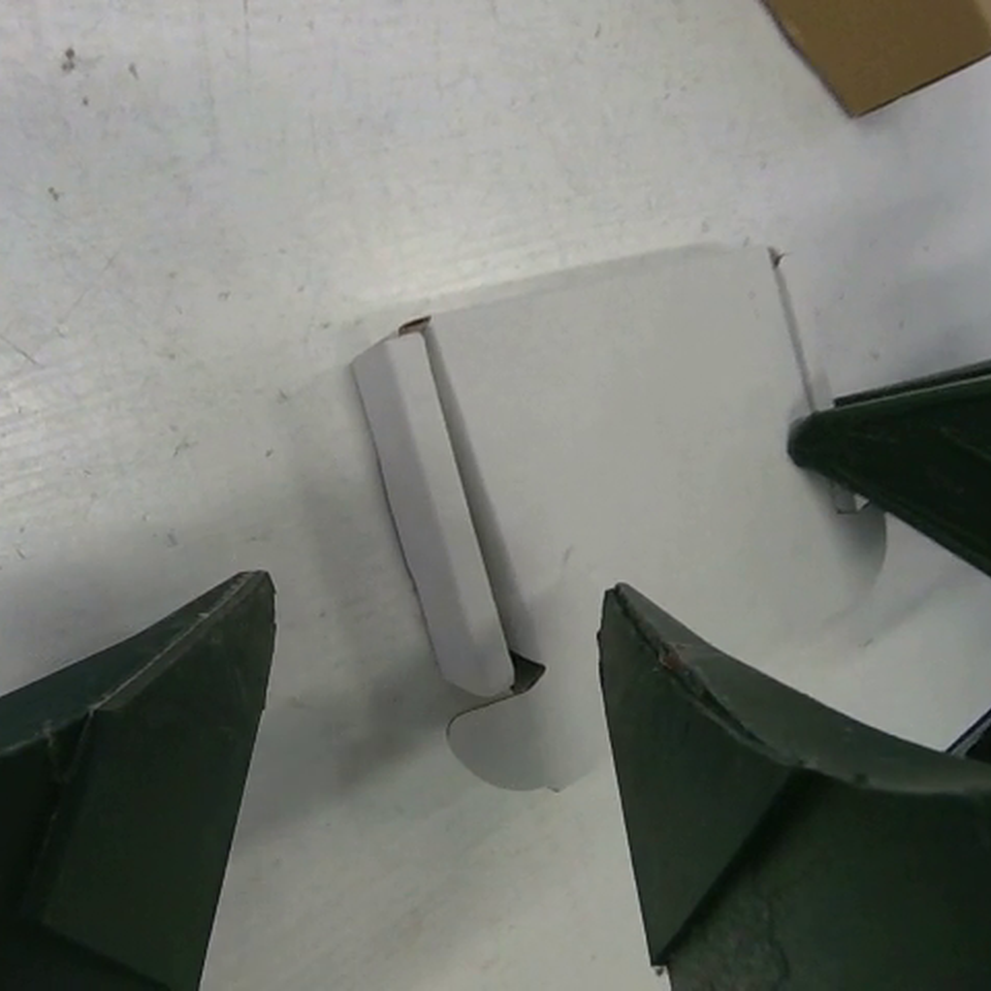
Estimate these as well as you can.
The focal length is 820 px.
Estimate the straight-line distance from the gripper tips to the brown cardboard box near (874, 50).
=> 241 mm.
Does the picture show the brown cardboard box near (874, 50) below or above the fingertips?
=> Above.
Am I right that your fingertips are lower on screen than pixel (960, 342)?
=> Yes.
